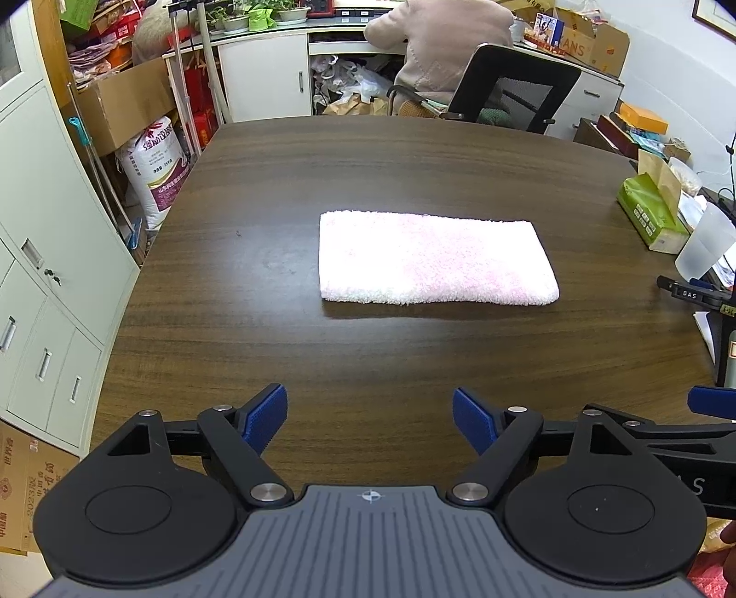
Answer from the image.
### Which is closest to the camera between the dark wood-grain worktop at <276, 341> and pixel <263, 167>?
the dark wood-grain worktop at <276, 341>

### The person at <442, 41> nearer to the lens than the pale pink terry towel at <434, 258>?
no

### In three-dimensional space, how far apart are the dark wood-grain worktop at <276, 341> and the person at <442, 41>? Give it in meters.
about 1.095 m

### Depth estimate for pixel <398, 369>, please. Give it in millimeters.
about 315 mm

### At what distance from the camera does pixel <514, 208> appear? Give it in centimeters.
about 46.4 cm

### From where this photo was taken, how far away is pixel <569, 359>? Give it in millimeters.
about 325 mm

